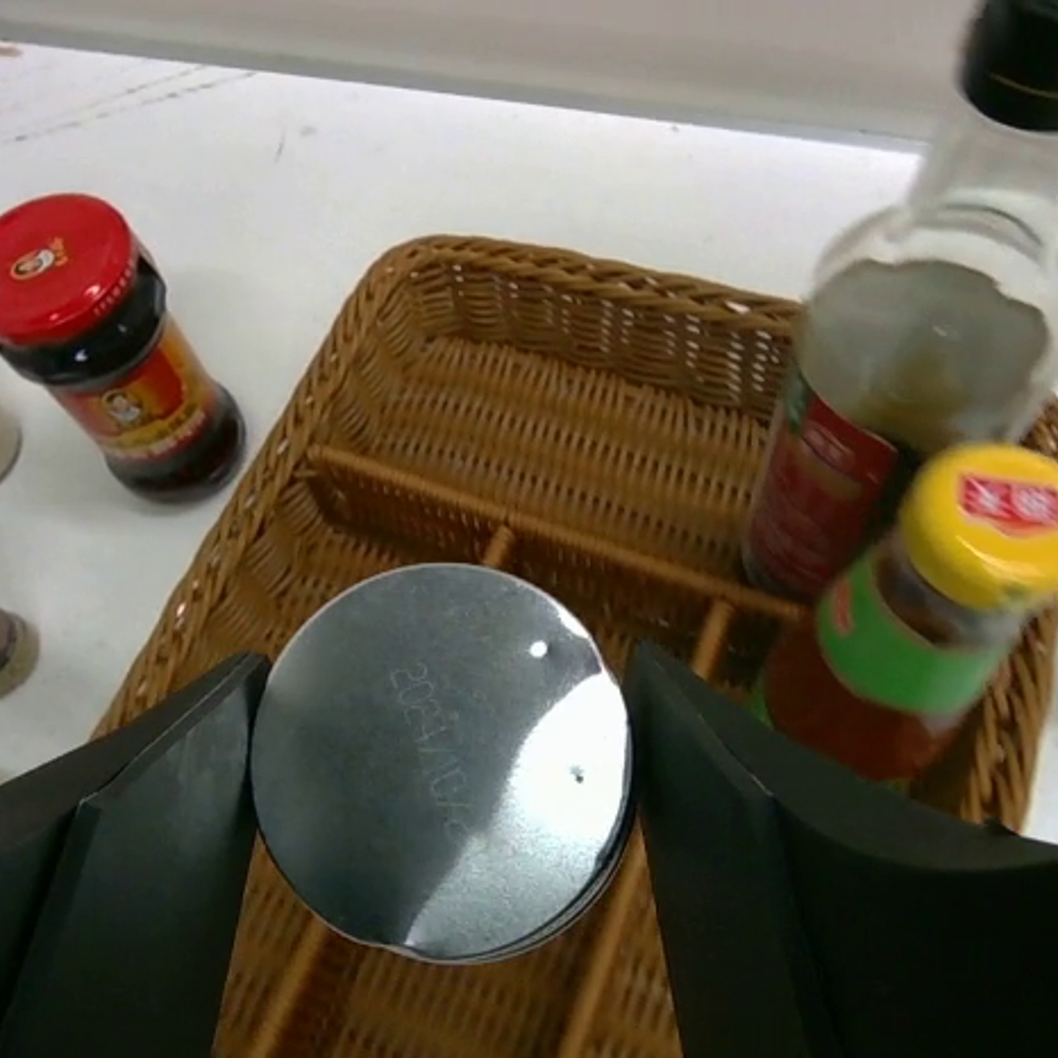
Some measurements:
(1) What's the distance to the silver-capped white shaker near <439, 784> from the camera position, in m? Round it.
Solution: Its depth is about 0.12 m.
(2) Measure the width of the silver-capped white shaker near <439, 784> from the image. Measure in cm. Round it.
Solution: Something like 5 cm.
